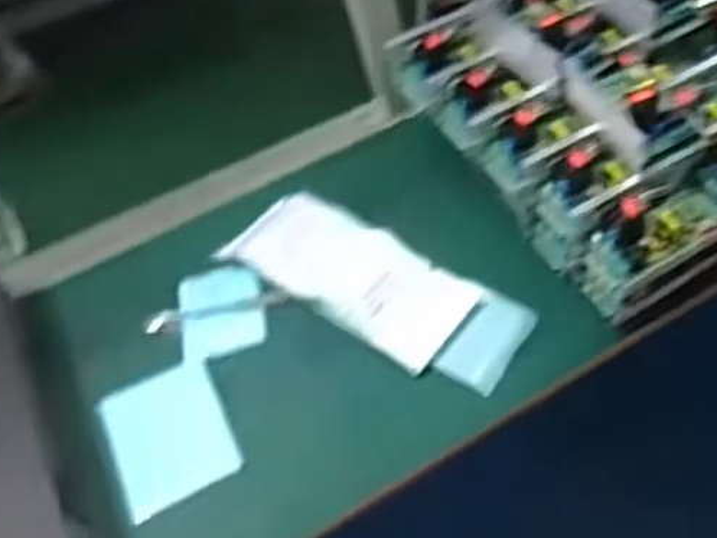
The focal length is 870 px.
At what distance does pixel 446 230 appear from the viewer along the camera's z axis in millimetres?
1009

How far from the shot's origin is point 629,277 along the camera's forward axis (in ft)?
2.417

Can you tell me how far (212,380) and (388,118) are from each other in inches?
14.44

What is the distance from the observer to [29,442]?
85.8 cm

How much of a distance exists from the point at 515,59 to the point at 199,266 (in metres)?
0.391

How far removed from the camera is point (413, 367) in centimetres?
83.6

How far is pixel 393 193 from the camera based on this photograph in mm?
1033

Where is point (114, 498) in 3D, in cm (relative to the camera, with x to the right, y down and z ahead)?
(-19.5, 19.4, 83.9)

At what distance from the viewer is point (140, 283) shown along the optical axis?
0.990 metres

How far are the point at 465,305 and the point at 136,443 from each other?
315 mm

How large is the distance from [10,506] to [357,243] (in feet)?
1.187

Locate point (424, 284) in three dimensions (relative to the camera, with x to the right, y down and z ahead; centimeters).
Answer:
(6.8, 1.5, 86.9)

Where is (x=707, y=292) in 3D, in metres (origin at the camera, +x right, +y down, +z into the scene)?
(0.361, 0.026, 0.862)

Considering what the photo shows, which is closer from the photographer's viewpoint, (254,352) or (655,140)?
(655,140)

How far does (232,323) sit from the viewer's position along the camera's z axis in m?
0.921

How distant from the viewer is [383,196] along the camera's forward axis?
1.031 m

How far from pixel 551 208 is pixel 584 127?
0.084 meters

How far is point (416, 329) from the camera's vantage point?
0.852 m

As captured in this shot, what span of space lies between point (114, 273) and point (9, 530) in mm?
271
